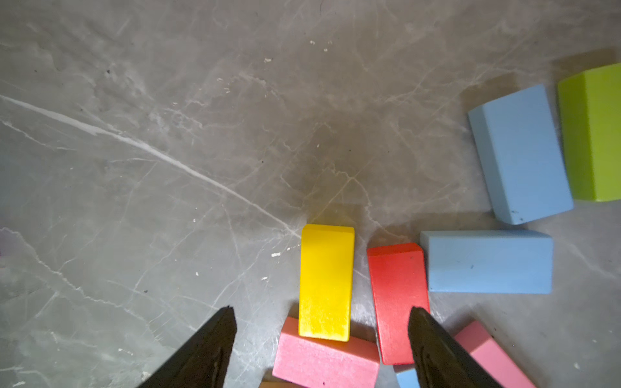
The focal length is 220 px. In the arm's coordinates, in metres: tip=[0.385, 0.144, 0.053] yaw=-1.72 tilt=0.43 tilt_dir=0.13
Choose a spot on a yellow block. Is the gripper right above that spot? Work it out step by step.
Yellow block: pixel (326, 281)
Going straight down, the gripper lands at: (326, 282)
Gap right in the image ≈ 0.000 m
Gap up in the image ≈ 0.001 m
Image right, in the arm's axes = (cos(yaw), sin(yaw)) = (cos(-1.72), sin(-1.72)) = (-0.149, -0.989)
Image up, in the arm's axes = (-sin(yaw), cos(yaw)) = (0.989, -0.149)
Move = gap right * image right + gap up * image up = 0.000 * (-0.149, -0.989) + 0.001 * (0.989, -0.149) = (0.001, 0.000) m
Goal = tip + move = (0.385, 0.144) + (0.001, 0.000) = (0.386, 0.144) m
Distance to move = sqrt(0.001^2 + 0.000^2) = 0.001 m
Lined up (within 0.02 m)? 0.001 < 0.02, so yes
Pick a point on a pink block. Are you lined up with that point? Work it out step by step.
Pink block: pixel (326, 363)
Going straight down, the gripper lands at: (326, 282)
Gap right in the image ≈ 0.000 m
Gap up in the image ≈ -0.047 m
Image right, in the arm's axes = (cos(yaw), sin(yaw)) = (cos(-1.72), sin(-1.72)) = (-0.149, -0.989)
Image up, in the arm's axes = (-sin(yaw), cos(yaw)) = (0.989, -0.149)
Move = gap right * image right + gap up * image up = 0.000 * (-0.149, -0.989) + (-0.047) * (0.989, -0.149) = (-0.046, 0.007) m
Goal = tip + move = (0.385, 0.144) + (-0.046, 0.007) = (0.339, 0.151) m
Distance to move = sqrt((-0.046)^2 + 0.007^2) = 0.047 m
Lined up (within 0.02 m)? 0.047 >= 0.02, so no
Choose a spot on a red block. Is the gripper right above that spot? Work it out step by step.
Red block: pixel (396, 302)
Going straight down, the gripper lands at: (326, 282)
Gap right in the image ≈ 0.040 m
Gap up in the image ≈ -0.007 m
Image right, in the arm's axes = (cos(yaw), sin(yaw)) = (cos(-1.72), sin(-1.72)) = (-0.149, -0.989)
Image up, in the arm's axes = (-sin(yaw), cos(yaw)) = (0.989, -0.149)
Move = gap right * image right + gap up * image up = 0.040 * (-0.149, -0.989) + (-0.007) * (0.989, -0.149) = (-0.013, -0.039) m
Goal = tip + move = (0.385, 0.144) + (-0.013, -0.039) = (0.372, 0.105) m
Distance to move = sqrt((-0.013)^2 + (-0.039)^2) = 0.041 m
Lined up (within 0.02 m)? 0.041 >= 0.02, so no
